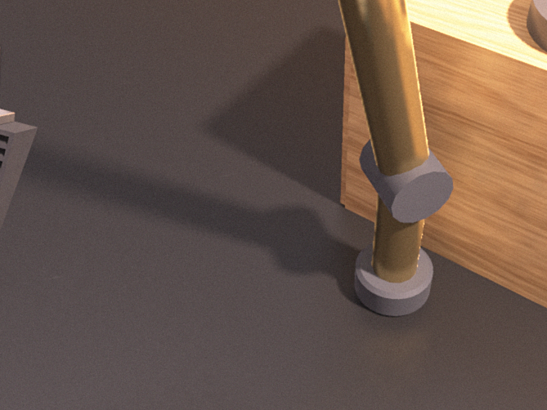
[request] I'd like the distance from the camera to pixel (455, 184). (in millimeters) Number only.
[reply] 688
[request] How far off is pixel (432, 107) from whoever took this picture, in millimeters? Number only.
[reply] 647
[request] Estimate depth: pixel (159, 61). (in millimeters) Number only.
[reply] 1008
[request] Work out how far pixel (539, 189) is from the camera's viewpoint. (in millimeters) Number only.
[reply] 630
